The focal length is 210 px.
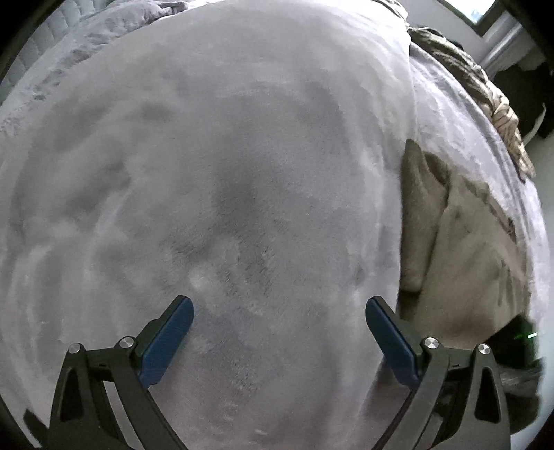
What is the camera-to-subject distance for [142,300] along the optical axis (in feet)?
0.363

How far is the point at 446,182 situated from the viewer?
0.736 ft

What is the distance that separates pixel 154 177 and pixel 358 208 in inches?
6.04

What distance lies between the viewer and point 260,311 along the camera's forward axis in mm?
123

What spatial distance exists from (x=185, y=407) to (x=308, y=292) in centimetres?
11.5

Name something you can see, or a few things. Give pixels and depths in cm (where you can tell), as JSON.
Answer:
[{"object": "patterned cloth", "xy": [491, 96]}, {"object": "grey blanket", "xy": [225, 180], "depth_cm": 14.2}, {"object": "folded tan fleece garment", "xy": [474, 248]}]

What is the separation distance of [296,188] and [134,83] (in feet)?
0.673

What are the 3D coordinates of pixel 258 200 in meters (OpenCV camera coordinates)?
(-0.013, -0.023, 0.142)

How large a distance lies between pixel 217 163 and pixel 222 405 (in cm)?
16.6

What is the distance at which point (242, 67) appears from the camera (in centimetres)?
17.2

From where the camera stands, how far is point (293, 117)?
165 millimetres

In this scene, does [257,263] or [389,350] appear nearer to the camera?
[389,350]

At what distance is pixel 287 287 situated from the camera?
13.0 cm

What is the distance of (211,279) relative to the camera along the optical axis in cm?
12.3

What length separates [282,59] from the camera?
0.604ft

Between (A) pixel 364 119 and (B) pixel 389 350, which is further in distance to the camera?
(A) pixel 364 119

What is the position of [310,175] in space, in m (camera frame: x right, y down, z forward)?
(0.024, -0.044, 0.153)
